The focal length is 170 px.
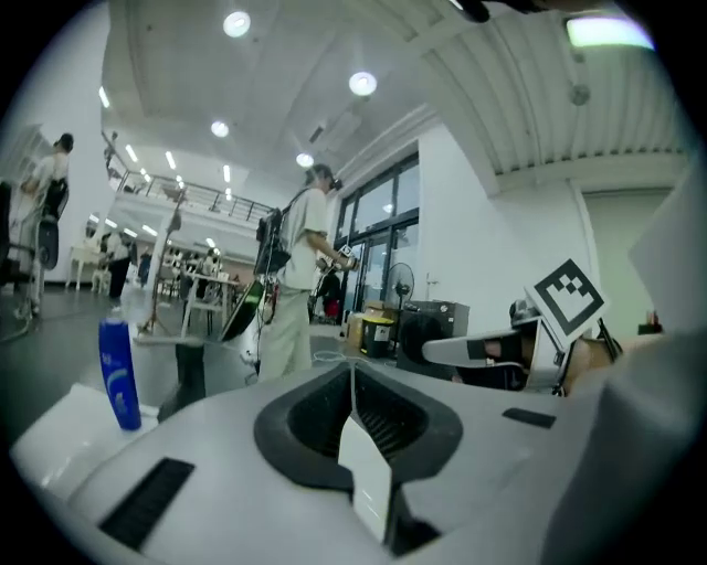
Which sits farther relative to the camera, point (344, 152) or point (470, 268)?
point (344, 152)

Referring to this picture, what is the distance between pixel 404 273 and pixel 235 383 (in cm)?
307.8

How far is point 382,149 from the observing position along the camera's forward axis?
149.64 inches

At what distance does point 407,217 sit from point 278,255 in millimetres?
3145

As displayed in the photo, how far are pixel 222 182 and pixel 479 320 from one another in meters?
7.675

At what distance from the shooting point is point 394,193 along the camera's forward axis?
3.840 metres

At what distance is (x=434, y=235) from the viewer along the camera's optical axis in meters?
2.498

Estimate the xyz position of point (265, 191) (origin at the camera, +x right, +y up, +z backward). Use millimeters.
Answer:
(-3101, 3264, -5198)

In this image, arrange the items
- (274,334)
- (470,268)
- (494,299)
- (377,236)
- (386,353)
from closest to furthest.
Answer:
(274,334) < (494,299) < (470,268) < (386,353) < (377,236)

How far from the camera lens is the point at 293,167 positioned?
4.955m

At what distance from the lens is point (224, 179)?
4.401 metres

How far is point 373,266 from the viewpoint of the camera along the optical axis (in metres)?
4.047

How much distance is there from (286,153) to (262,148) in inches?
32.70

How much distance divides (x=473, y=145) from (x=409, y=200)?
2.326m

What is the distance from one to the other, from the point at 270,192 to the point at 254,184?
63.0 cm

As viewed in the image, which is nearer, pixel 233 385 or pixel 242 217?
pixel 233 385

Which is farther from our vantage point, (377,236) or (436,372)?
(377,236)

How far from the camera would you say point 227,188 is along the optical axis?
4506 millimetres

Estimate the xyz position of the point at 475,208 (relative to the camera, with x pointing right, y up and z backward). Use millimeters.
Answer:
(1797, 1077, -1989)

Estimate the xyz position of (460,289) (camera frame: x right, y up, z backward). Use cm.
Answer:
(147.9, -10.8, -205.4)

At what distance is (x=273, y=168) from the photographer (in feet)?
16.101

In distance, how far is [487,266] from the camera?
1803 mm

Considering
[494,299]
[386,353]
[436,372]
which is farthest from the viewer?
[386,353]
